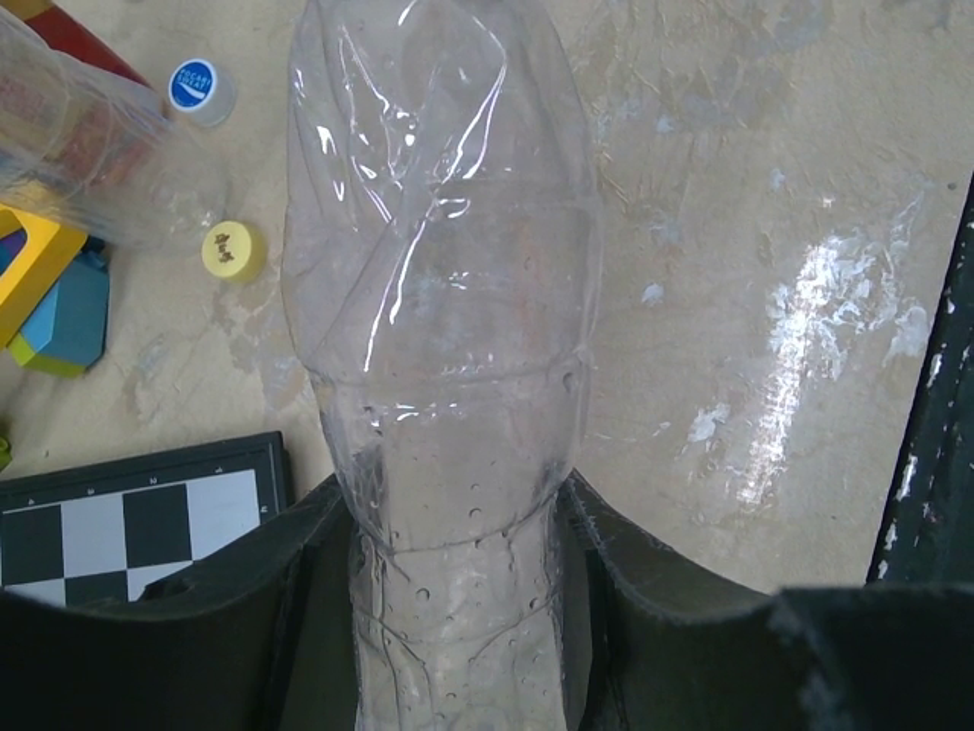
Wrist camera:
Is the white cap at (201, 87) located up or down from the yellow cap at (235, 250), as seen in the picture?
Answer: up
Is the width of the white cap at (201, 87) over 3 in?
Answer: no
